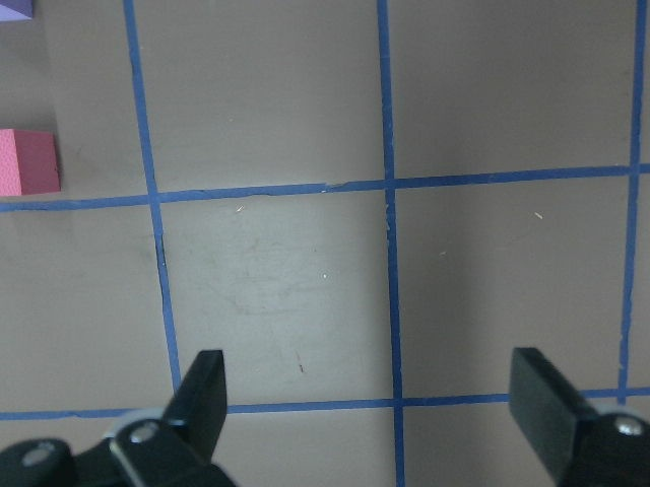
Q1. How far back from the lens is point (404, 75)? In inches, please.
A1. 17.9

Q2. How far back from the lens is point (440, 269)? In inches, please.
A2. 19.3

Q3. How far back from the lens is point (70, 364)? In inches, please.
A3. 20.5

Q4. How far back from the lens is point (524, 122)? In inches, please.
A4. 18.1

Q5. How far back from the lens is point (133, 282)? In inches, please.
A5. 19.7

